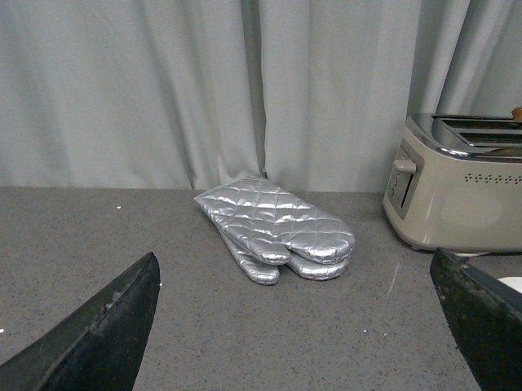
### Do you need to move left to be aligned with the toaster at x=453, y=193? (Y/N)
N

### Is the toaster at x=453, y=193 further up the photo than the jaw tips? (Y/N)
Y

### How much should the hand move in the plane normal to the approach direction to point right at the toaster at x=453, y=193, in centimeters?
Right by 26.3 cm / down by 15.3 cm

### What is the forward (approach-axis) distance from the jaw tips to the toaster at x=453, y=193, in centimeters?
Roughly 32.0 cm

